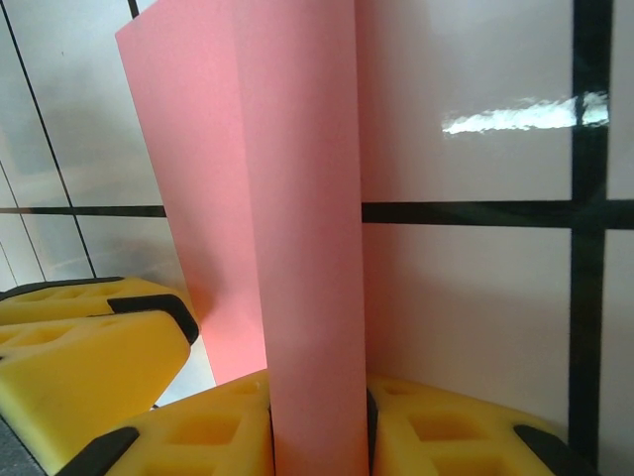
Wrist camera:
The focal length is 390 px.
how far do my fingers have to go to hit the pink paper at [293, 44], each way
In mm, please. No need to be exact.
Left by 5 mm, then up by 73 mm, then back by 10 mm

